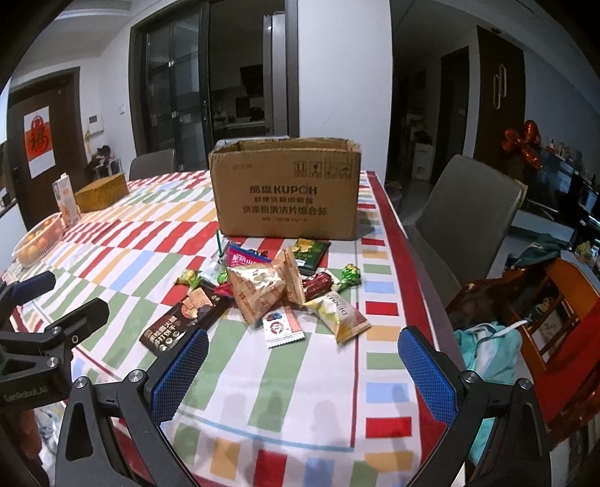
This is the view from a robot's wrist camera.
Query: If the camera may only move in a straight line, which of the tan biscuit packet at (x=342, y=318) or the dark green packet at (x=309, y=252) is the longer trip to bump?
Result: The dark green packet
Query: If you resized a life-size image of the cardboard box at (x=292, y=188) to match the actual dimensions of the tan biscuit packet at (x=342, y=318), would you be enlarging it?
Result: No
